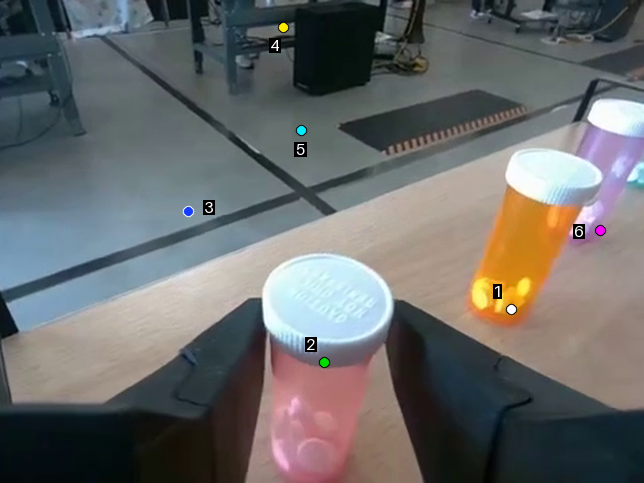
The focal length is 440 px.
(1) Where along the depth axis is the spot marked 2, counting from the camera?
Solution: approximately 0.09 metres
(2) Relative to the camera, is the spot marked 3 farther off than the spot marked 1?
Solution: yes
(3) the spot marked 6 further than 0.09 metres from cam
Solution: yes
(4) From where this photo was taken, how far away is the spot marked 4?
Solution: approximately 3.36 metres
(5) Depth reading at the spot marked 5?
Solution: approximately 2.62 metres
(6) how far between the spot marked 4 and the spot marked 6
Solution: approximately 3.57 metres
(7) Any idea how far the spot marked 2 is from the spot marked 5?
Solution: approximately 2.63 metres
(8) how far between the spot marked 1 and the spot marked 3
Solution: approximately 1.84 metres
